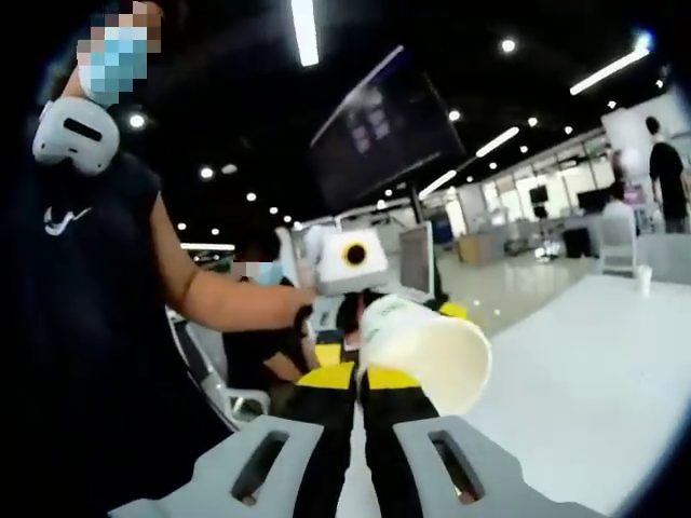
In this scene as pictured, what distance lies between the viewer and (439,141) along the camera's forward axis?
427 millimetres

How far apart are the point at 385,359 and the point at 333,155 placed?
80.1 cm

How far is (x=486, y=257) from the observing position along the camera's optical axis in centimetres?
449.9

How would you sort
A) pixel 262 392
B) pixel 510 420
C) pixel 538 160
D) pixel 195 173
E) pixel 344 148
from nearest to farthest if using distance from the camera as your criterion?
1. pixel 510 420
2. pixel 344 148
3. pixel 262 392
4. pixel 195 173
5. pixel 538 160

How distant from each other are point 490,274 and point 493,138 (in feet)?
8.799

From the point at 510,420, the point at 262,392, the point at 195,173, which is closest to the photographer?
the point at 510,420

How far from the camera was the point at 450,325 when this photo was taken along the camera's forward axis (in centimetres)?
9.7

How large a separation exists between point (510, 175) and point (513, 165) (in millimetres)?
277

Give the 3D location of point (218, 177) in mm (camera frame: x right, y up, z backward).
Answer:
(-2114, 1313, -2887)

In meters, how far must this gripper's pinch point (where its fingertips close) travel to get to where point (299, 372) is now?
0.902

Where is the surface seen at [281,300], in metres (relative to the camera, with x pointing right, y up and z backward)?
(-0.106, -0.053, -0.308)

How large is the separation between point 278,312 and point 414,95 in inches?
21.12

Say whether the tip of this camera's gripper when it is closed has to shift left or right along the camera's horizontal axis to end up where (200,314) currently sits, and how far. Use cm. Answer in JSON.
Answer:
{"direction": "left", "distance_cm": 25.7}

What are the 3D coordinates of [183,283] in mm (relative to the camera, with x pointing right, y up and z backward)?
(-273, -32, -284)

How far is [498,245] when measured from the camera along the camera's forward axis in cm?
445.9

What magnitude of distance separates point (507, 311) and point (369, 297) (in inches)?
114.75

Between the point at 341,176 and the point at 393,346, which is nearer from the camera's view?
the point at 393,346

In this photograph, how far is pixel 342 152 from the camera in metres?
0.713

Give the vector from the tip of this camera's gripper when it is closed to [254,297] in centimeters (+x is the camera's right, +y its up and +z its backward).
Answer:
(-16.2, 0.4, -18.5)

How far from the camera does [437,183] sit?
220.22 inches

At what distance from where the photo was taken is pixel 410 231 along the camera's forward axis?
27.25 inches

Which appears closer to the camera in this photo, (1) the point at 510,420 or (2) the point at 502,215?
(1) the point at 510,420

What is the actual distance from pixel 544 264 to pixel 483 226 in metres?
2.000

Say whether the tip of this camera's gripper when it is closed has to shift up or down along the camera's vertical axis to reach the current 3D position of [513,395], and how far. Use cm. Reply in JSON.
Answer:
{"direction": "down", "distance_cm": 22.2}

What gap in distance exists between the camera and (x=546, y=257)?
3.533 m

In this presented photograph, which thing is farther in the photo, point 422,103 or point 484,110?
point 484,110

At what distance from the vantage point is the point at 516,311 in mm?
2299
